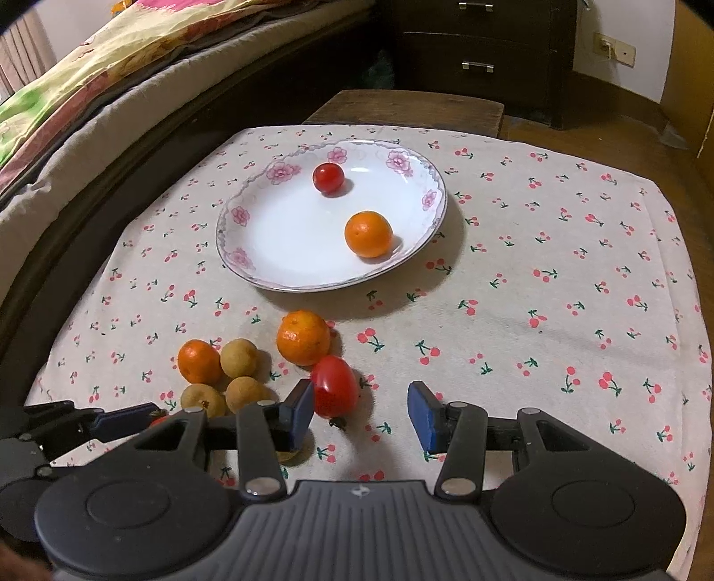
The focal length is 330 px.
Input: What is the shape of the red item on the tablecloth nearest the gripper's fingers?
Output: An elongated oval.
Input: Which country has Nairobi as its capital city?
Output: Nairobi is the capital city of Kenya.
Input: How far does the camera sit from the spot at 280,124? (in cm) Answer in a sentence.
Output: The distance from the camera to the spot at 280,124 is 53.7 centimetres.
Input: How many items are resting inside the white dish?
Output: There are two items resting inside the white dish.
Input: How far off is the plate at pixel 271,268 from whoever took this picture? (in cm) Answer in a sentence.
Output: The estimated depth of the plate at pixel 271,268 from the camera is 24.6 centimetres.
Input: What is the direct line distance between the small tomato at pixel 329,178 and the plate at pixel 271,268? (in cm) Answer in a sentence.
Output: The actual distance between the small tomato at pixel 329,178 and the plate at pixel 271,268 is close to 9.8 centimetres.
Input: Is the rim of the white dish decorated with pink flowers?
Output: Yes, the rim of the white dish is decorated with pink flowers.
